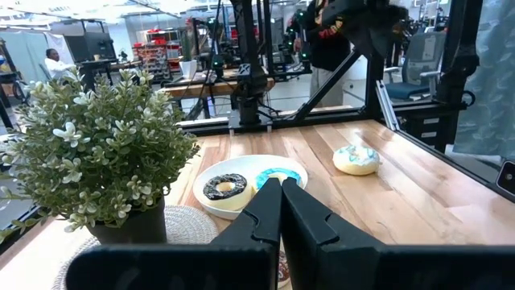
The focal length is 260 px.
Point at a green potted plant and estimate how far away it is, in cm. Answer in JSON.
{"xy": [102, 150], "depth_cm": 21.6}
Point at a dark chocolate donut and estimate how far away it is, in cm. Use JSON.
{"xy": [235, 178], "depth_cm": 43.3}
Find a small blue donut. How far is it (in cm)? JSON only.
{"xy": [278, 170], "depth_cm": 44.9}
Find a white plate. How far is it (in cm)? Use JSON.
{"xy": [247, 165], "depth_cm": 53.1}
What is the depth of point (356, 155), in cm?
48.9
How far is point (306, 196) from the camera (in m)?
0.086
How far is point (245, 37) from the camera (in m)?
0.660
